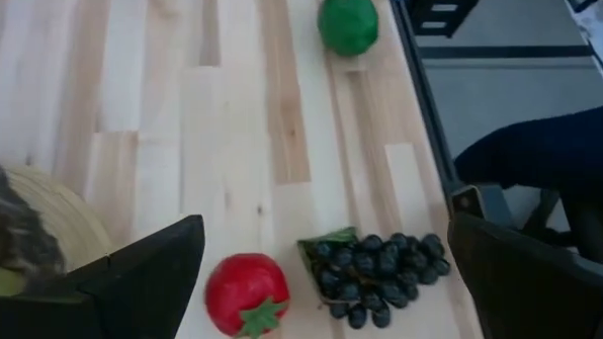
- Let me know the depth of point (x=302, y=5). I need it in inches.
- Close to 17.0 inches.
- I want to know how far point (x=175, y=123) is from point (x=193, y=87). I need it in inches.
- I get 2.0 inches.
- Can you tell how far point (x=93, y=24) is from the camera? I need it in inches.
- Roughly 15.2 inches.
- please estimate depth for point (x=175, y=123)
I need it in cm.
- Around 34.9 centimeters.
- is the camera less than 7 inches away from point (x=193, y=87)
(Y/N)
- N
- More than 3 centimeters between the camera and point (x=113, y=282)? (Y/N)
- Y
